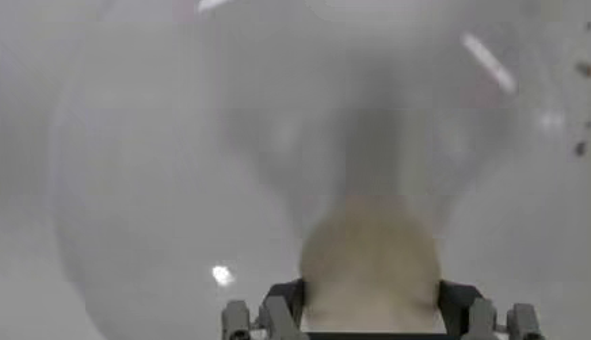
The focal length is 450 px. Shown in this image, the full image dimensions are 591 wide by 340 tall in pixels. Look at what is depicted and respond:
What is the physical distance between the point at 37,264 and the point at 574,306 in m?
0.358

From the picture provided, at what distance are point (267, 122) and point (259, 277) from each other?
0.099 meters

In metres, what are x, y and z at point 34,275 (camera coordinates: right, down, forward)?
(-0.161, 0.066, 0.294)

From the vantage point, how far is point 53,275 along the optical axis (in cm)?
29.4

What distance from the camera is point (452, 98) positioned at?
0.284 meters

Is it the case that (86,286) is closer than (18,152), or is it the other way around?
(86,286)

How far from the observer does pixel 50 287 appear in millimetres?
294

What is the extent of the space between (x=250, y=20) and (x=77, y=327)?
0.221 m

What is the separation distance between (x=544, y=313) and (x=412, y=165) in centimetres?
14.1

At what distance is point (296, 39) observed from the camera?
28.7 cm

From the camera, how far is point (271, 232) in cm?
28.9

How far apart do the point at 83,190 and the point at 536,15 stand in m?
0.314

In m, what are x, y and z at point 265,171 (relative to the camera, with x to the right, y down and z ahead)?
(-0.018, 0.001, 0.288)

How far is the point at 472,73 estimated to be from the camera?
0.915ft

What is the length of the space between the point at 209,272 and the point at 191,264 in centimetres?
1.2

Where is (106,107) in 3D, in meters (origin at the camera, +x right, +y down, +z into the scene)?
(-0.110, -0.036, 0.277)

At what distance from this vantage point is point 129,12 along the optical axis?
27.2 cm

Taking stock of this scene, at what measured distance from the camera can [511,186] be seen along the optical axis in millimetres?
280

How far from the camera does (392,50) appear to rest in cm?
28.5
